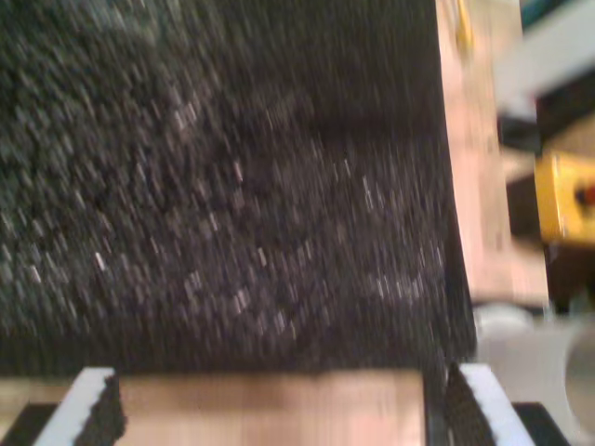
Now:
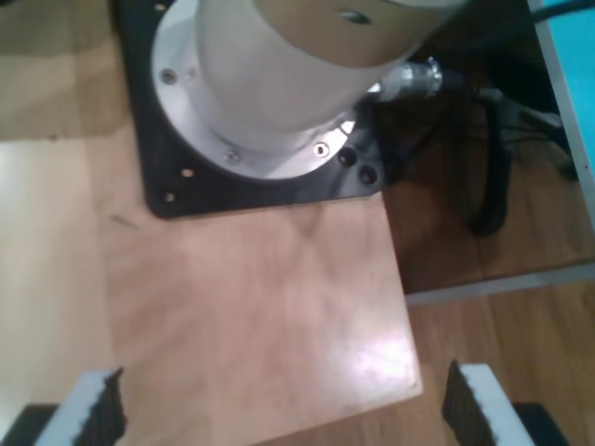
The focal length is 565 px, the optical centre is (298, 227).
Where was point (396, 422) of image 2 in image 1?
out of view
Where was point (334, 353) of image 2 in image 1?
out of view
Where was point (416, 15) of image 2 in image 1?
moved
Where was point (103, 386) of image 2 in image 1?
on the gripper
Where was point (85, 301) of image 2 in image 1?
out of view
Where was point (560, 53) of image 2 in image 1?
out of view
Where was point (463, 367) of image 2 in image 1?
on the gripper
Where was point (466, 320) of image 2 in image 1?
out of view
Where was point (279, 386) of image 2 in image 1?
out of view
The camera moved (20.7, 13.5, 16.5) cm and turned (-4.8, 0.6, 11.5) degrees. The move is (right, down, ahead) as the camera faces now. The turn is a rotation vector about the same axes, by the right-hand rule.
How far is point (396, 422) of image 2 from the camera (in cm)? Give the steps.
In image 1: out of view, so can't triangulate
Estimated depth: about 115.1 cm
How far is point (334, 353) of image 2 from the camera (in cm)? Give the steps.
In image 1: out of view, so can't triangulate
Estimated depth: about 32.5 cm
